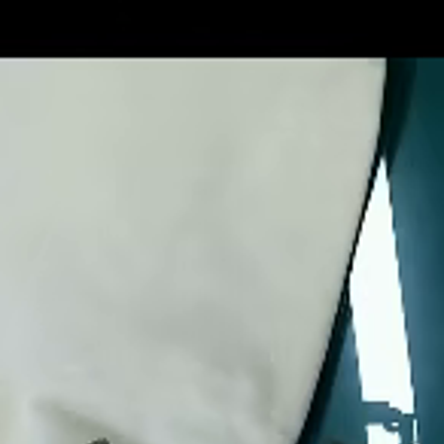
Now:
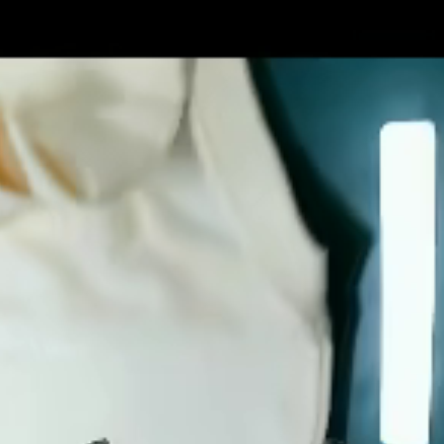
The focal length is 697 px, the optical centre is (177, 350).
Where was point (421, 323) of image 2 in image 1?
out of view
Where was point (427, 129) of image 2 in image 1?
out of view
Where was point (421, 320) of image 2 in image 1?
out of view
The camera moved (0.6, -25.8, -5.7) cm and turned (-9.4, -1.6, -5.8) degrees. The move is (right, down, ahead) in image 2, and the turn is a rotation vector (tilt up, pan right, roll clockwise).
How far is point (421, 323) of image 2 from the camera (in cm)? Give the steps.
In image 1: out of view, so can't triangulate
Depth: about 24.3 cm
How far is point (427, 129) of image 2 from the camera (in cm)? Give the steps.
In image 1: out of view, so can't triangulate
Depth: about 22.3 cm
